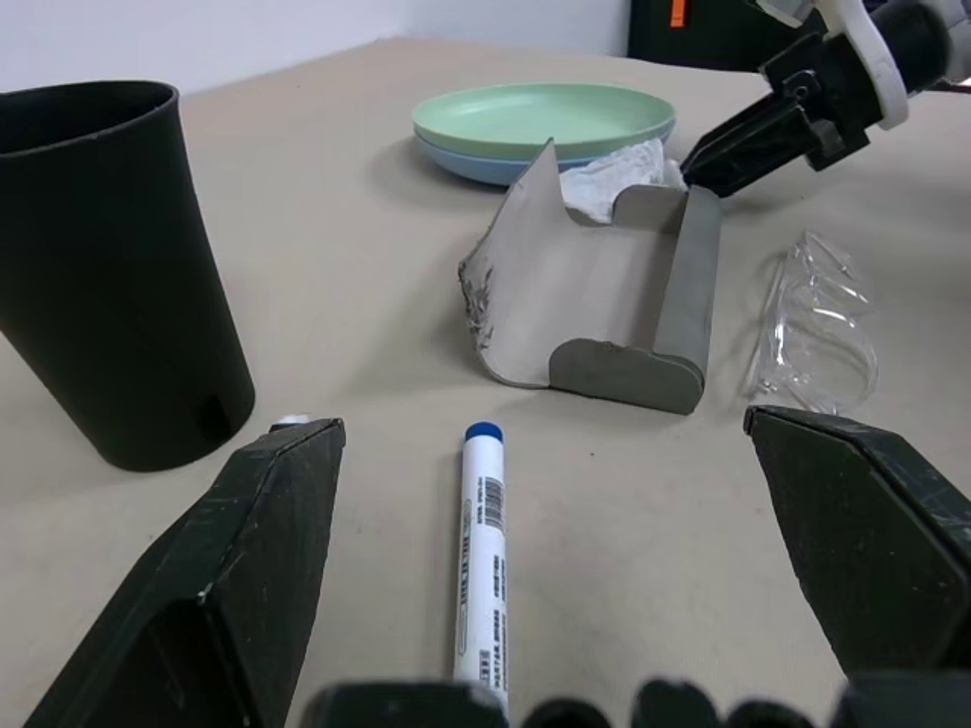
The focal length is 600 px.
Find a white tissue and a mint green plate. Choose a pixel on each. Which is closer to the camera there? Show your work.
White tissue: pixel (592, 188), depth ≈ 33.4 cm
Mint green plate: pixel (496, 122), depth ≈ 45.4 cm
Comparison: 33.4 < 45.4
Closer to the camera: white tissue
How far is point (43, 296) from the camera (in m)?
0.153
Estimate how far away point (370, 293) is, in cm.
27.8
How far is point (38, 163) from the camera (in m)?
0.133
